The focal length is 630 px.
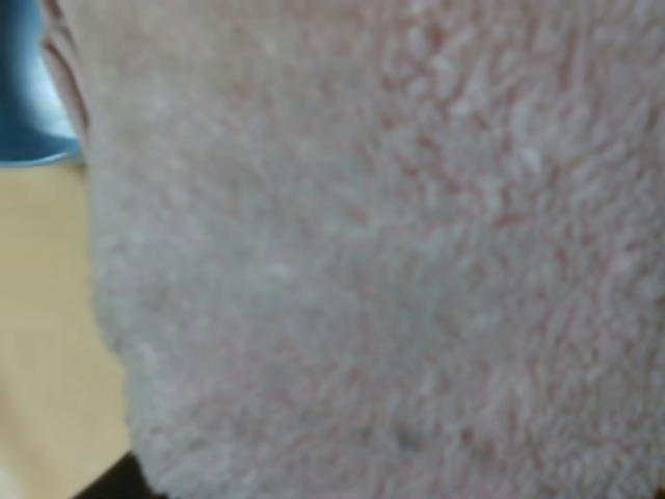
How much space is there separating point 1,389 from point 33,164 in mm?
130

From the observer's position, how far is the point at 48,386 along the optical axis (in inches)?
12.06

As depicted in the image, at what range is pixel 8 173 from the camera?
29.6 centimetres

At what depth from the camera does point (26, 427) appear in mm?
310

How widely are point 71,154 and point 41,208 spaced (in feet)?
0.22

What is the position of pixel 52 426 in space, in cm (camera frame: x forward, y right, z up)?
(30.8, -13.6, -8.5)

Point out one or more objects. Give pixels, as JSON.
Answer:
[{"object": "towel", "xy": [365, 260]}]

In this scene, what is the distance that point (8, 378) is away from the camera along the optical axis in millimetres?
308

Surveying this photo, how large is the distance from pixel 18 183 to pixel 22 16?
0.07m

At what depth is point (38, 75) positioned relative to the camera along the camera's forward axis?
0.933 ft

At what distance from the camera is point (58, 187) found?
0.966 feet

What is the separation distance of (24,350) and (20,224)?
0.06 m

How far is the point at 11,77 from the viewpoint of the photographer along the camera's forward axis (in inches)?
11.22

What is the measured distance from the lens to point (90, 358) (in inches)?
11.91

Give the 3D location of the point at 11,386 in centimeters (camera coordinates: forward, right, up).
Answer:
(30.8, -15.6, -6.6)

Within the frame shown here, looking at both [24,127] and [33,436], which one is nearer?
[24,127]
